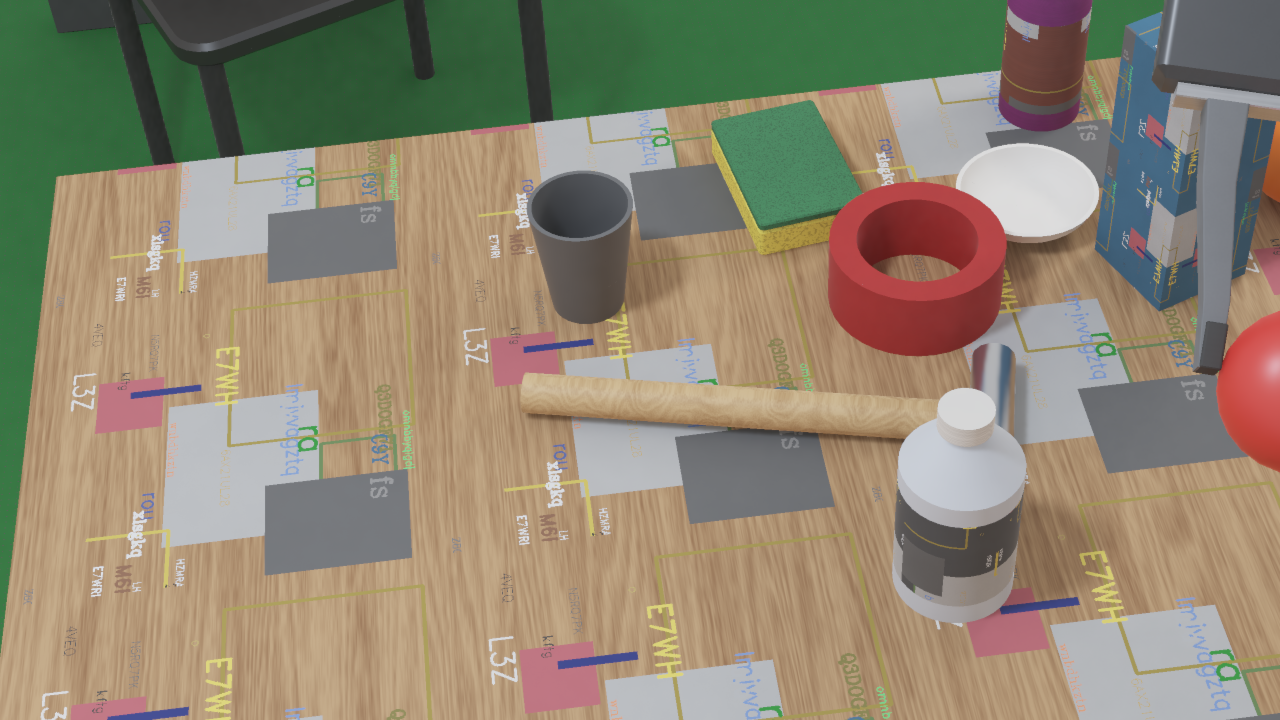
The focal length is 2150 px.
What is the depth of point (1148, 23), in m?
1.268
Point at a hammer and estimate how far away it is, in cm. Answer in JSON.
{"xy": [765, 402], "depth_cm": 128.4}
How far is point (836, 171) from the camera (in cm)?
142.2
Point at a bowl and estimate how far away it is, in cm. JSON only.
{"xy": [1031, 190], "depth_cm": 143.5}
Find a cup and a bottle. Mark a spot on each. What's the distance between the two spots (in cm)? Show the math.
Cup: at (586, 262), depth ≈ 132.5 cm
Bottle: at (958, 511), depth ≈ 112.5 cm
Gap across the image ≈ 24.4 cm
Depth gap = 132.5 − 112.5 = 20.0 cm
Total distance = √(gap across the image² + depth gap²) = √(24.4² + 20.0²) = 31.5 cm
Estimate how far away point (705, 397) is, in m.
1.289
